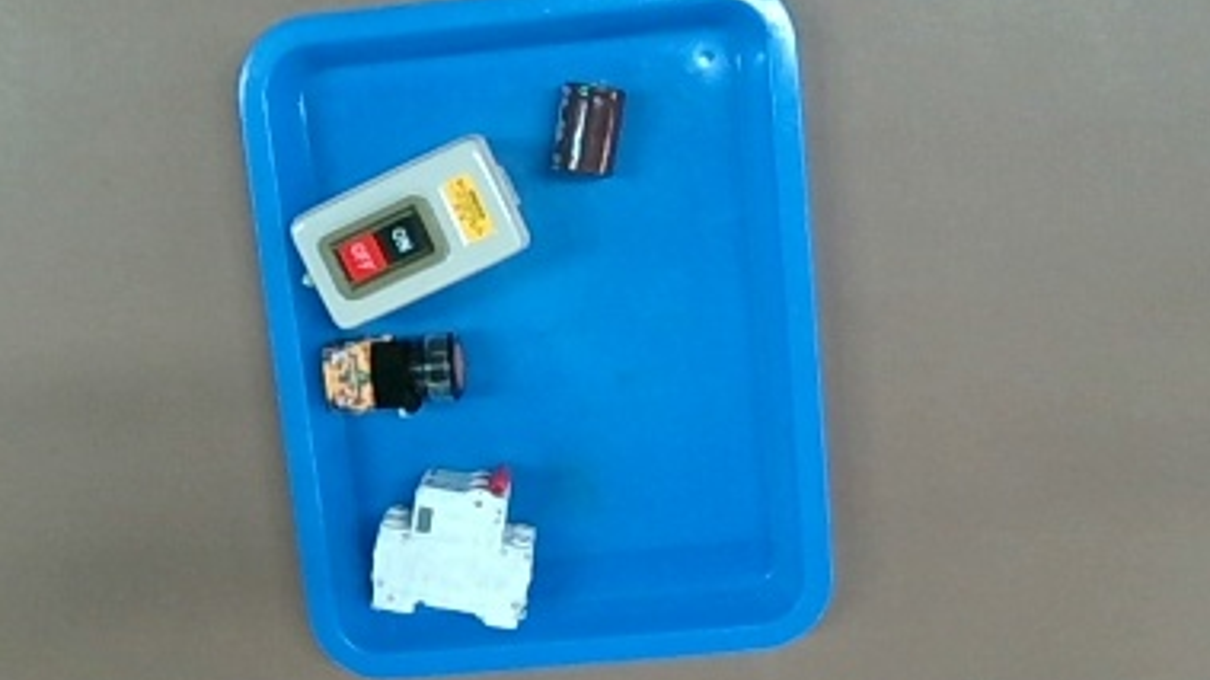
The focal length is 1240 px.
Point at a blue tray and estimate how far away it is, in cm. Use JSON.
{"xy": [643, 397], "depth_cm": 63.2}
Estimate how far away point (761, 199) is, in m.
0.599
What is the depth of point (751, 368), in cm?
62.6
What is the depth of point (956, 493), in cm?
63.4
